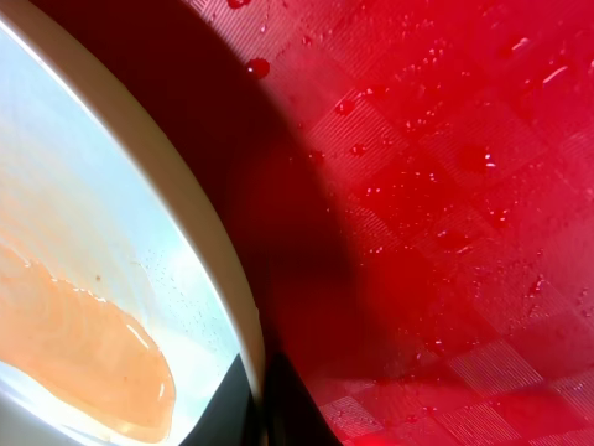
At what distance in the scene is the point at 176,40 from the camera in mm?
67

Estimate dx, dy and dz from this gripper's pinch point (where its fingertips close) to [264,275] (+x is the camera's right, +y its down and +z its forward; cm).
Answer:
(0.1, -2.3, -0.8)

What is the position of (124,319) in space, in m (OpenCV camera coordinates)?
(-0.046, 0.025, 0.102)

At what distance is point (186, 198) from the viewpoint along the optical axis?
7.3 cm

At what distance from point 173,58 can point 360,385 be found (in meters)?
0.079

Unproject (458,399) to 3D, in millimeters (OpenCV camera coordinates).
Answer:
(33, 37, 86)

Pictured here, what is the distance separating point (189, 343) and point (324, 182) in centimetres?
5.6

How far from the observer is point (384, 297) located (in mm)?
80

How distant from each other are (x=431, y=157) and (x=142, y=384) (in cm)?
10.2

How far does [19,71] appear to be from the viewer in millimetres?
71

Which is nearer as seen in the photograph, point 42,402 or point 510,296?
point 510,296

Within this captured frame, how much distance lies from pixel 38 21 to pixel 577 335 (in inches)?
4.29

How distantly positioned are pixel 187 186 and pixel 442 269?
0.049 metres

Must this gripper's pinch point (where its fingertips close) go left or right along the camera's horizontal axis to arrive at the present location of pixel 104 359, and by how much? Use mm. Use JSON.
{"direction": "left", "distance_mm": 50}

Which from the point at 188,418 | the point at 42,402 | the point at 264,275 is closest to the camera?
the point at 264,275

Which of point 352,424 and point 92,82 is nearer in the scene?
point 92,82

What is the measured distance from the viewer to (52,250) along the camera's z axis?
98 mm

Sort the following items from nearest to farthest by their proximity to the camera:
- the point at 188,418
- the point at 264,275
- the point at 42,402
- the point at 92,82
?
the point at 92,82, the point at 264,275, the point at 188,418, the point at 42,402

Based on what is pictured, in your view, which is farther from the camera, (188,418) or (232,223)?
(188,418)

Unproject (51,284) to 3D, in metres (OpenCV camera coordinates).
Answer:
(-0.069, 0.017, 0.106)

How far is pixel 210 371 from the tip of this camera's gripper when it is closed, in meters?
0.015

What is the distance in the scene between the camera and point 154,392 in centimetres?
11.5

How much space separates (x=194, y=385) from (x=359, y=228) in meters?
0.067

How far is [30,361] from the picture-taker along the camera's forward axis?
134 mm

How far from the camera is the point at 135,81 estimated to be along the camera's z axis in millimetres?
73

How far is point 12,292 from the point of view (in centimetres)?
11.6

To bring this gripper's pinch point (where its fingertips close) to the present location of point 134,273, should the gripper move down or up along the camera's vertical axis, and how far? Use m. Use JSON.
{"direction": "up", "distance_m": 0.023}
